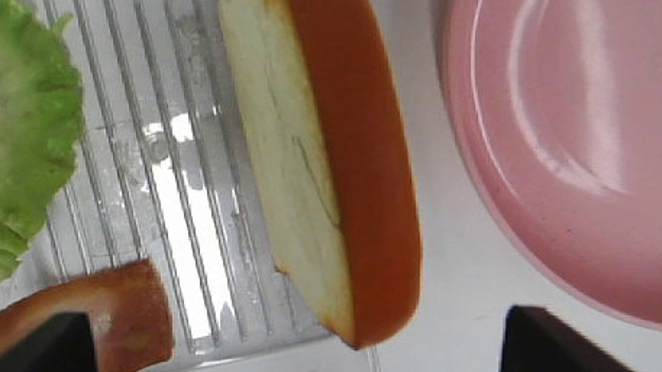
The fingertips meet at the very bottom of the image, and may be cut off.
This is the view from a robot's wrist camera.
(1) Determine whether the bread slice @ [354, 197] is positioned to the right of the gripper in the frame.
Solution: Yep.
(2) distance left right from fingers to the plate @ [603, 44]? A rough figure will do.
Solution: Relative to the jaws, the side-to-side position of the plate @ [603, 44] is 12 centimetres right.
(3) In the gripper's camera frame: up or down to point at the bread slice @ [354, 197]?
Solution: For the fingers to point right at the bread slice @ [354, 197], the wrist-cam view says move up.
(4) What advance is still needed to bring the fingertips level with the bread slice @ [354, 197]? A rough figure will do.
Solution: Only counting the approach direction, the bread slice @ [354, 197] is forward of the fingertip plane by 4 centimetres.
